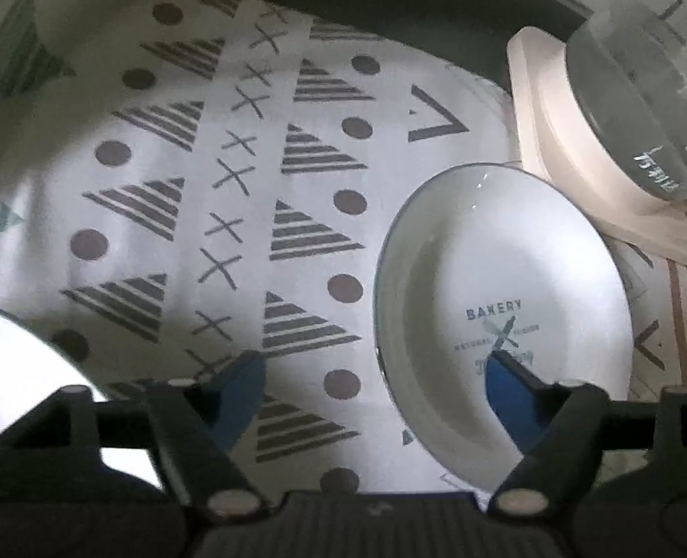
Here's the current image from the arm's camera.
closer to camera: point (182,72) or point (153,314)?
=> Point (153,314)
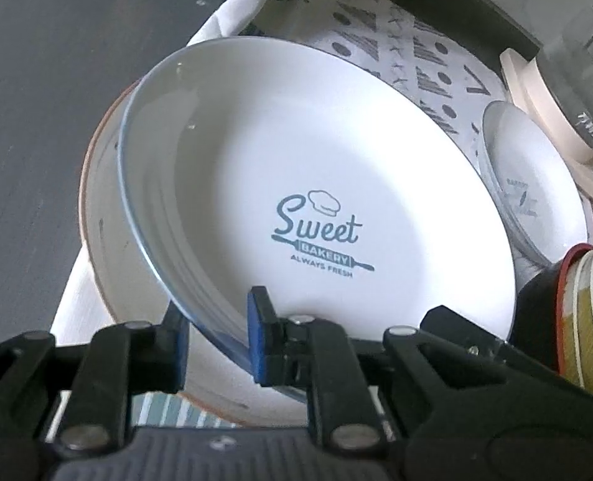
closer to camera: point (493,130) or point (143,43)?
=> Point (143,43)
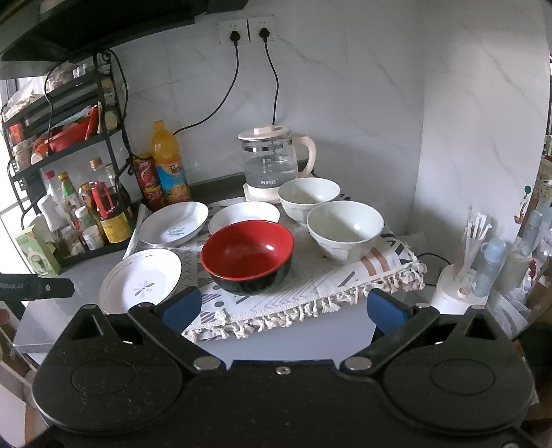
closer to camera: point (247,65) or point (419,153)?
=> Point (247,65)
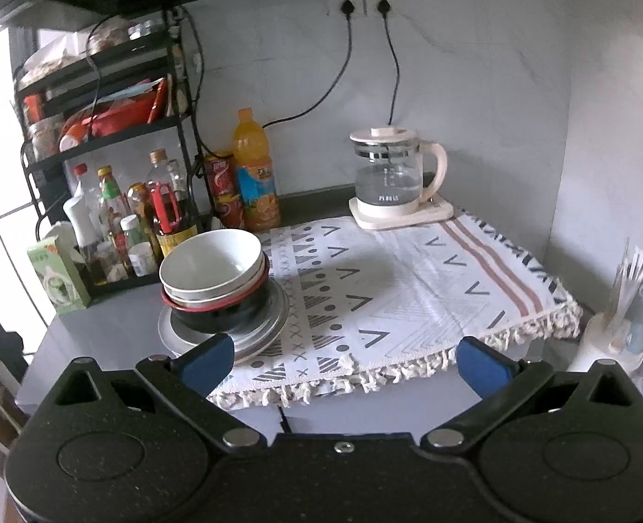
closer to camera: point (247,56) or point (165,309)?
=> Point (165,309)
